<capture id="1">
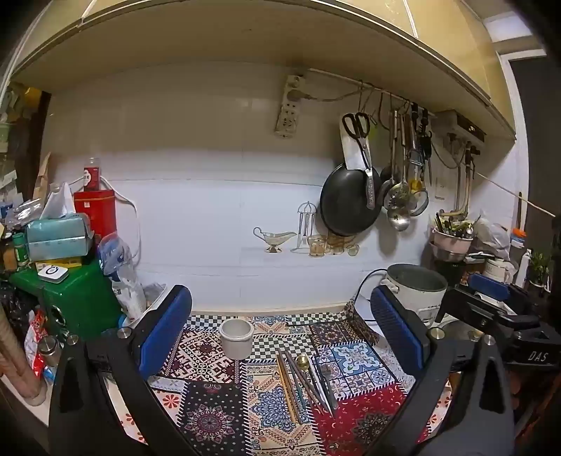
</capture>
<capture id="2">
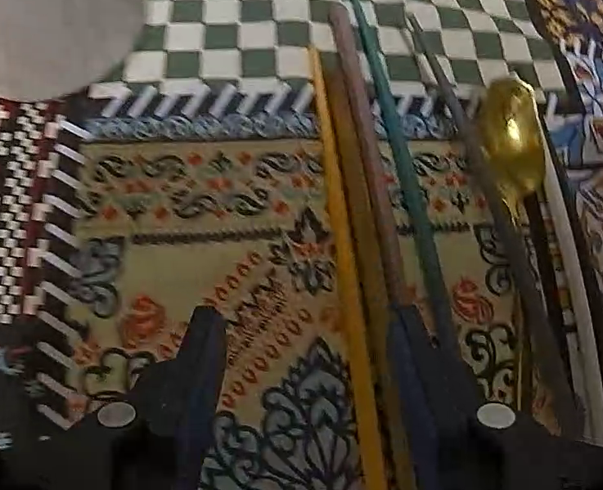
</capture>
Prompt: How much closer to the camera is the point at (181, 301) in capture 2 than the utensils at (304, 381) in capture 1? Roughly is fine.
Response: 29cm

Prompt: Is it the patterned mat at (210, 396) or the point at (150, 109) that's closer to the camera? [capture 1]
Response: the patterned mat at (210, 396)

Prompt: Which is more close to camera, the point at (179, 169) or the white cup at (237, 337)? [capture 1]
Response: the white cup at (237, 337)

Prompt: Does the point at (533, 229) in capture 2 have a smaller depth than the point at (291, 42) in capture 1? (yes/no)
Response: yes

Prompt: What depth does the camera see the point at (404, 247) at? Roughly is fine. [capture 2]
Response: 17cm

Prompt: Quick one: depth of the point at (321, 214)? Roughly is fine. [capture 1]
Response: 63cm

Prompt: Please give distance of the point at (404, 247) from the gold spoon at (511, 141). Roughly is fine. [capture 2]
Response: 6cm

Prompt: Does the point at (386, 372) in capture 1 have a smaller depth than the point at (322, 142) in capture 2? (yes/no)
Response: no

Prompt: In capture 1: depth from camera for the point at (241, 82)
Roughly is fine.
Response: 53cm

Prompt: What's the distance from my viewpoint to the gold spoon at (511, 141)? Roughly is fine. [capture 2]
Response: 17cm

